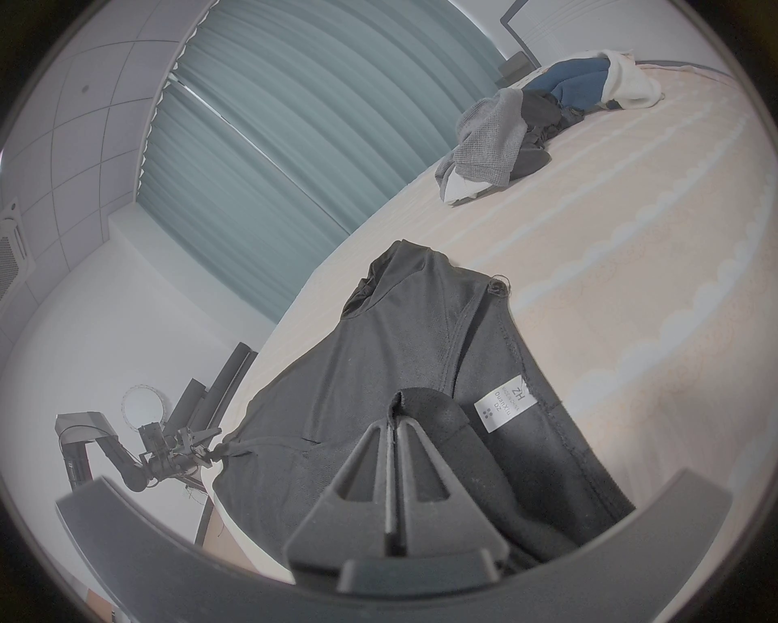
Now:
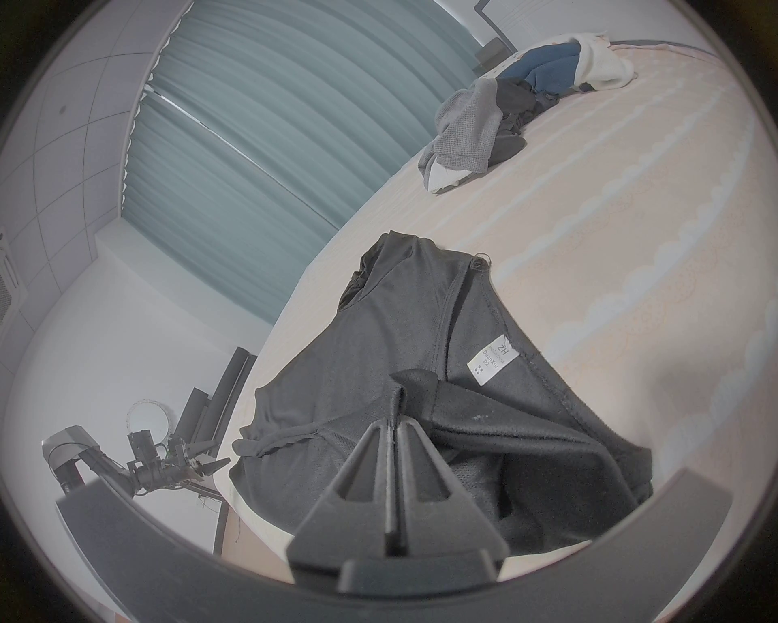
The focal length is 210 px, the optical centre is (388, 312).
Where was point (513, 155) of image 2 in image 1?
[536, 170]
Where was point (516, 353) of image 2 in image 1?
[533, 400]
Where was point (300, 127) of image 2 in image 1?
[320, 129]
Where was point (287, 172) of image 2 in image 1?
[303, 172]
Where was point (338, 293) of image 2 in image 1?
[343, 299]
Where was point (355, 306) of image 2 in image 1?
[359, 317]
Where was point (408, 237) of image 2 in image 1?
[420, 249]
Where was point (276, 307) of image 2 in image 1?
[282, 306]
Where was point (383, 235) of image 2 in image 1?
[396, 242]
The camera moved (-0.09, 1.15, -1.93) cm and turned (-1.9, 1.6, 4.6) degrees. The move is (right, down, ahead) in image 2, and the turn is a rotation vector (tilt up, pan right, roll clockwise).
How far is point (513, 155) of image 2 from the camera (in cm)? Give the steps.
In image 1: (536, 170)
Lens distortion: too large to triangulate
Depth ≈ 23.7 cm
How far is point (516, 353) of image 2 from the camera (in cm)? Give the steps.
In image 1: (533, 400)
Lens distortion: too large to triangulate
Depth ≈ 11.5 cm
